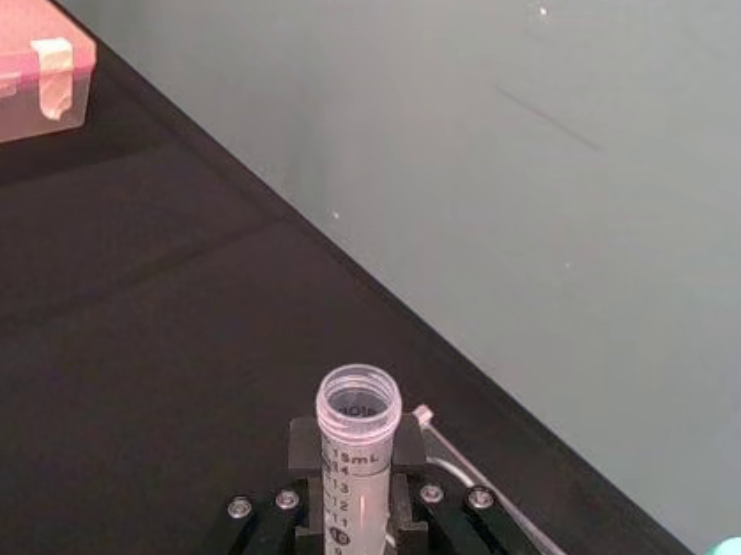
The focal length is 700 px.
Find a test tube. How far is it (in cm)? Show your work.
Location: (358, 396)
Endpoints: (322, 471), (389, 471)
Size in pixels = 389 - 322 = 67 px
Physical size: about 1.4 cm
Distance from the camera = focal length * physical size / size in pixels = 700 * 1.4 / 67 = 14.6 cm
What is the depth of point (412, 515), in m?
0.139
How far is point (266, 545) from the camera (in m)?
0.122
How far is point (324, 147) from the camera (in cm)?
87.8
